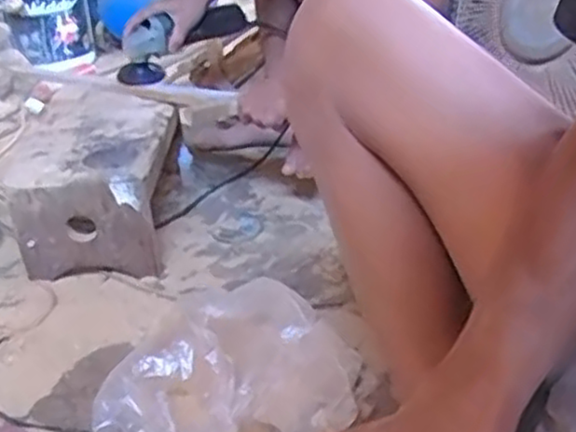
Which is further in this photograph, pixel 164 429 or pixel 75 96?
pixel 75 96

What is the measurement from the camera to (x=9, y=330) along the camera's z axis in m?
1.070

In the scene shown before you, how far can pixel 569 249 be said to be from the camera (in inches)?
16.44

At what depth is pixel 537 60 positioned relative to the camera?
0.797 m

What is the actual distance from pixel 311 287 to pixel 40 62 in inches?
60.87

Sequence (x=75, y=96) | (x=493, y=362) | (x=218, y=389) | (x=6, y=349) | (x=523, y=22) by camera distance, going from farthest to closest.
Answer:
(x=75, y=96) > (x=6, y=349) > (x=218, y=389) > (x=523, y=22) > (x=493, y=362)

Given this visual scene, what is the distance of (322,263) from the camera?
1207mm

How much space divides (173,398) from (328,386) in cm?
20.8

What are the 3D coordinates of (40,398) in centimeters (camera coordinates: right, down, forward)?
(-33.1, 24.4, 96.1)

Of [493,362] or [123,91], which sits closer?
[493,362]

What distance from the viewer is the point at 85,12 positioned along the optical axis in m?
2.451

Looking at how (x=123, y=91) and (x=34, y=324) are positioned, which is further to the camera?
(x=123, y=91)

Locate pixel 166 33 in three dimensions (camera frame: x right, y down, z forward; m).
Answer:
(-0.236, -0.354, 1.410)

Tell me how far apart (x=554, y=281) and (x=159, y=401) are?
572mm

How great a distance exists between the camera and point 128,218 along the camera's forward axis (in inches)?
44.62

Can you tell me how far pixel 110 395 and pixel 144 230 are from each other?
358 mm

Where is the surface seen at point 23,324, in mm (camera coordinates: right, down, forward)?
(-400, 164, 1087)

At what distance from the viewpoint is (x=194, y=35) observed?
1.444 m

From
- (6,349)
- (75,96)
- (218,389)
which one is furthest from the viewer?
(75,96)

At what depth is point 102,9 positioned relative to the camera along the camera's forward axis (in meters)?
2.503

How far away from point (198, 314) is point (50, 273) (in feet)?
1.354

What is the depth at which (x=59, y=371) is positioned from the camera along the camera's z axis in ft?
3.306
